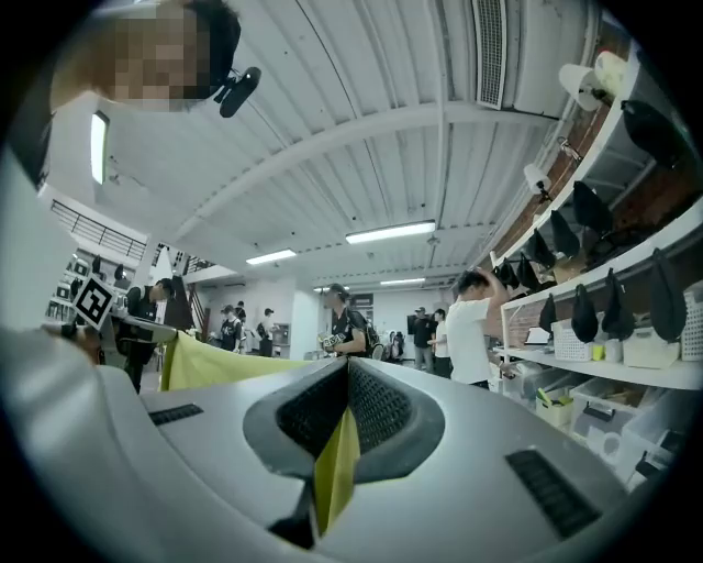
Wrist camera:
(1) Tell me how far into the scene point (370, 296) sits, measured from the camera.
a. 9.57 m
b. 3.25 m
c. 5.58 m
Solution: c
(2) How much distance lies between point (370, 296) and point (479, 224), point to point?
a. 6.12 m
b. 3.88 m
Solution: b
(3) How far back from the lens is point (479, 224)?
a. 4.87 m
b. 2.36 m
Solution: b
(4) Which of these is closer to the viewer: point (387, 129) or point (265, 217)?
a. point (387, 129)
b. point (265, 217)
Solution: a
